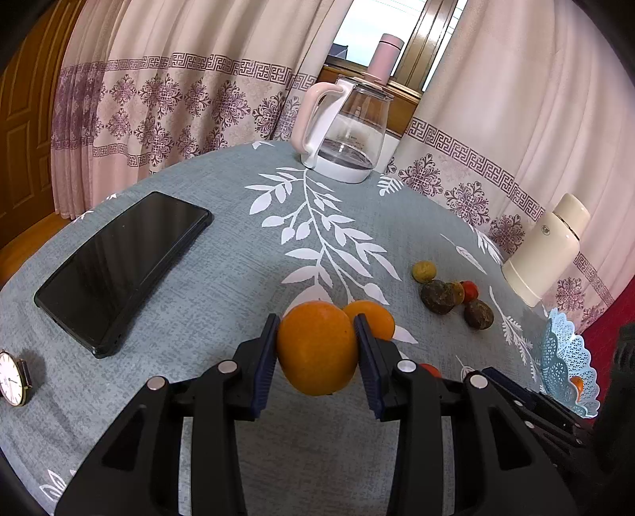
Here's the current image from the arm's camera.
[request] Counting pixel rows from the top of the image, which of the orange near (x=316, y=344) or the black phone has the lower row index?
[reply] the black phone
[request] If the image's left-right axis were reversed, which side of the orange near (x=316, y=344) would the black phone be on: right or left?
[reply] right
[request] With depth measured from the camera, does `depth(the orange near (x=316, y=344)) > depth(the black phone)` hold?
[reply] no
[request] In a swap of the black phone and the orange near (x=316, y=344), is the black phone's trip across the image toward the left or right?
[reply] right
